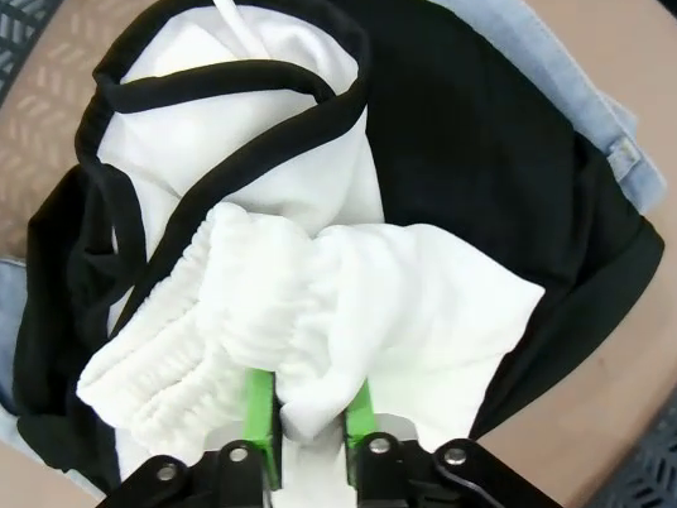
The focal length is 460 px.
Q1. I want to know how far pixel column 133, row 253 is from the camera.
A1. approx. 0.135 meters

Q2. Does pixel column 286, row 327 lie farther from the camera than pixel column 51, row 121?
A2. no

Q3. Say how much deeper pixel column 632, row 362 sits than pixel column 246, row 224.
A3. approx. 0.101 meters

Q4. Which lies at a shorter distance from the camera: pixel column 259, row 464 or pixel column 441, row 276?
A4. pixel column 259, row 464

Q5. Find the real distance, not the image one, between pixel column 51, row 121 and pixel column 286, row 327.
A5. approx. 0.195 meters

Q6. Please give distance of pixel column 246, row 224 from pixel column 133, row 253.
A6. approx. 0.043 meters

